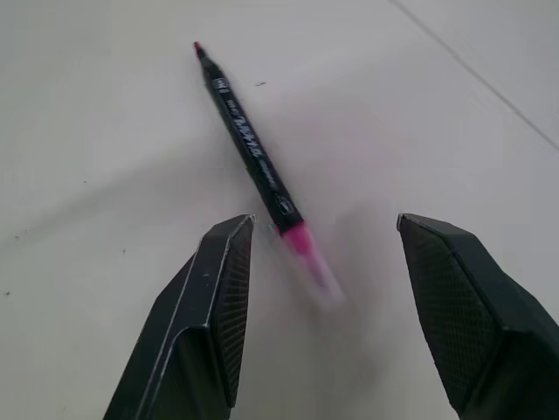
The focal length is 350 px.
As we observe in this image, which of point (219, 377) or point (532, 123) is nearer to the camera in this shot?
point (219, 377)

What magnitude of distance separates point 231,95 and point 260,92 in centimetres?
2.4

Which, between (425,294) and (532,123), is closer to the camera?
(425,294)

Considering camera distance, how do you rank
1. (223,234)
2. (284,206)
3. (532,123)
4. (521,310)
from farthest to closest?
1. (532,123)
2. (284,206)
3. (223,234)
4. (521,310)

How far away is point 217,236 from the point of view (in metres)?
0.08

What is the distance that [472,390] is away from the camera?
0.06m

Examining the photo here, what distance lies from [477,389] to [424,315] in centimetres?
2.3

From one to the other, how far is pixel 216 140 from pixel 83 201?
0.198ft

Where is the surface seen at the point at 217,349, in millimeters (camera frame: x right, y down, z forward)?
(-11, 25, 62)

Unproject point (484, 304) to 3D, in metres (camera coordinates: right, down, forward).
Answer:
(0.037, 0.017, 0.060)

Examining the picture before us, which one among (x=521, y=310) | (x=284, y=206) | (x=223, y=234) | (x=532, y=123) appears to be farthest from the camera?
(x=532, y=123)

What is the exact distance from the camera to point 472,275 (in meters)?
0.07

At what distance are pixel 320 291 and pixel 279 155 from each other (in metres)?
0.07

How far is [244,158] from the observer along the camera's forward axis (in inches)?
5.88

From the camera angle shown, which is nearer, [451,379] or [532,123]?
[451,379]

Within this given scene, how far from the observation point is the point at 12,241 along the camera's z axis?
0.12m

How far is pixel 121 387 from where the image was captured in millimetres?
52

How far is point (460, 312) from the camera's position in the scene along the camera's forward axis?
0.07m

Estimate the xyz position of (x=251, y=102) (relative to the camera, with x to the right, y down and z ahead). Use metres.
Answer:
(-0.012, -0.053, 0.172)

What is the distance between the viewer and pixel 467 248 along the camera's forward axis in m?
0.07

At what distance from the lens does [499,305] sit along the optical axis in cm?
5.9

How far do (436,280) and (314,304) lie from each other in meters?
0.06
